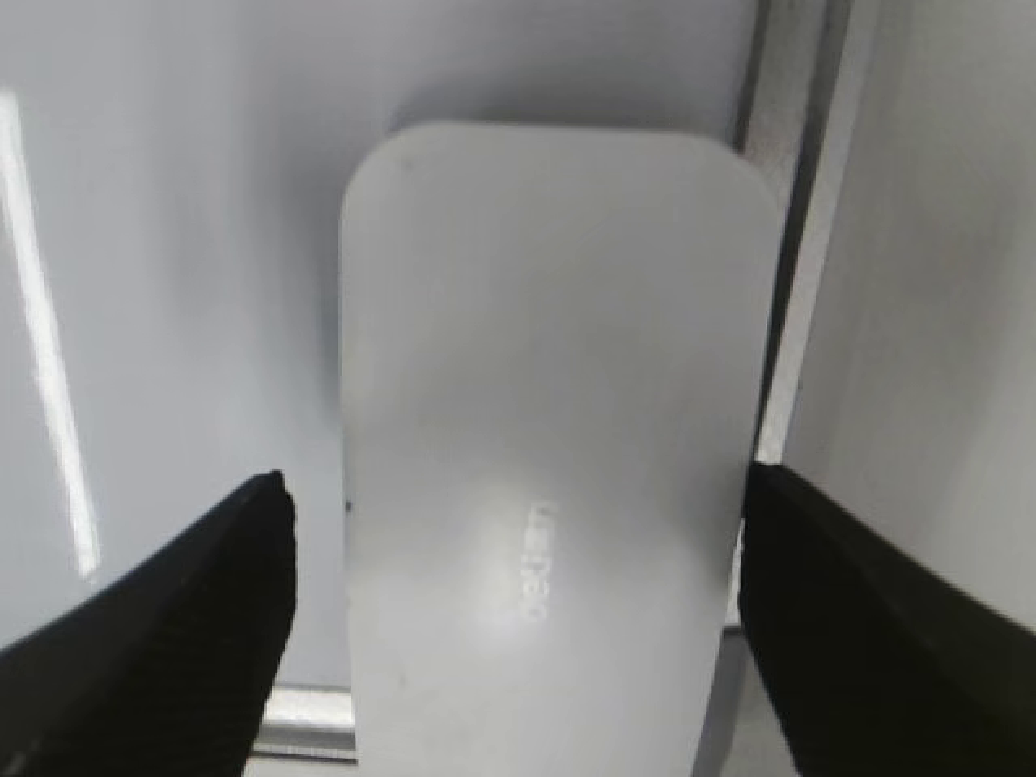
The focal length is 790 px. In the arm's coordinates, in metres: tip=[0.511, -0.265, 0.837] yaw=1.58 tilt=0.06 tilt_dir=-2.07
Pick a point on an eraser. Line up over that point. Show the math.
Eraser: at (552, 403)
Spot straight below the gripper: (514, 523)
Offset right in the image ≈ 0.006 m
Offset up in the image ≈ 0.019 m
Image right, in the arm's axes = (cos(yaw), sin(yaw)) = (cos(1.58), sin(1.58)) = (-0.009, 1.000)
Image up, in the arm's axes = (-sin(yaw), cos(yaw)) = (-1.000, -0.009)
Move = offset right · image right + offset up · image up = 0.006 · (-0.009, 1.000) + 0.019 · (-1.000, -0.009) = (-0.019, 0.006) m
Goal = tip + move = (0.511, -0.265) + (-0.019, 0.006) = (0.492, -0.259) m
Length of the move = √((-0.019)² + 0.006²) = 0.01992 m
Lined up already (within 0.02 m)? 0.01992 < 0.02, so yes
